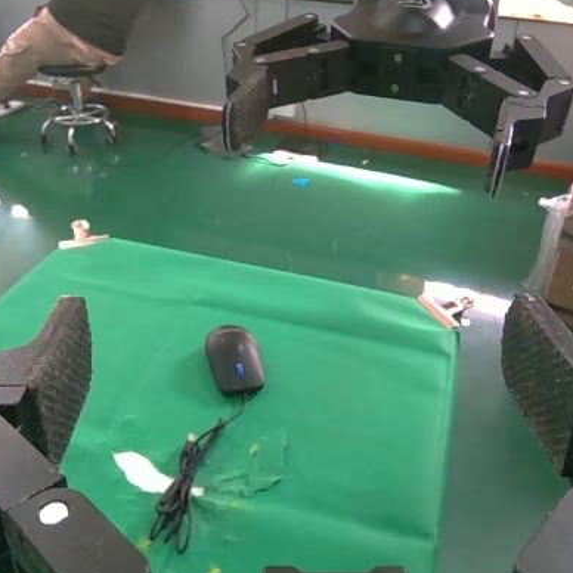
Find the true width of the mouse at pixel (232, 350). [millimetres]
57 millimetres

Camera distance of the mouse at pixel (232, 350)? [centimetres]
72.1 centimetres

